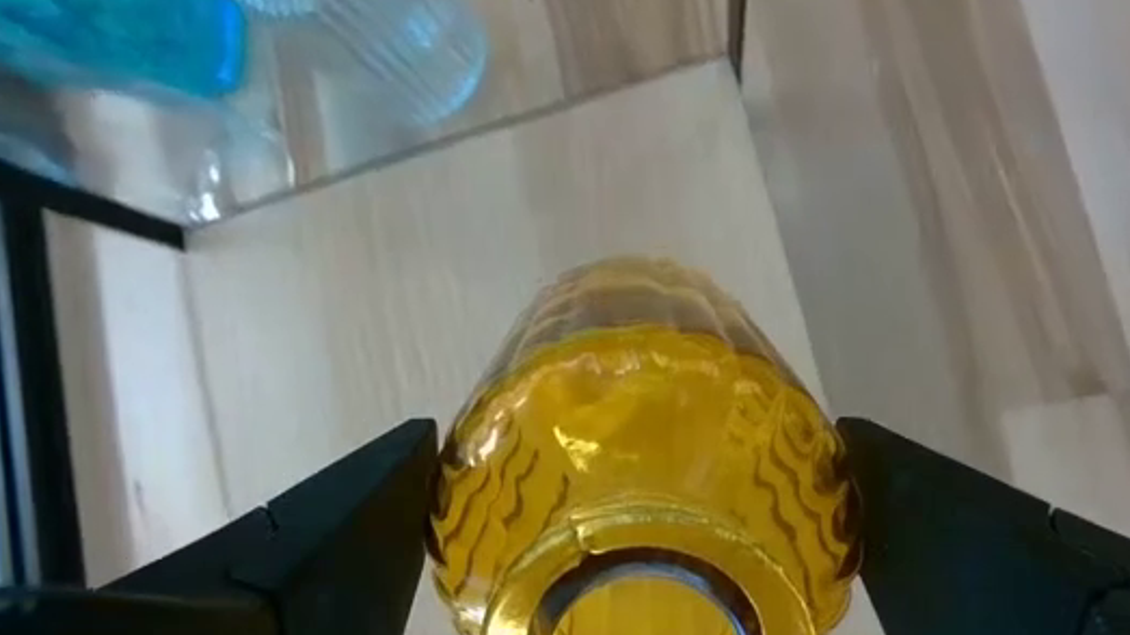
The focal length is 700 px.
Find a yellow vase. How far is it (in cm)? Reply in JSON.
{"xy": [647, 551], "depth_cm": 8.5}
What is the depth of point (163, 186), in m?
0.302
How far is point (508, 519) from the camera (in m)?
0.093
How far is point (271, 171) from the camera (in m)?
0.294
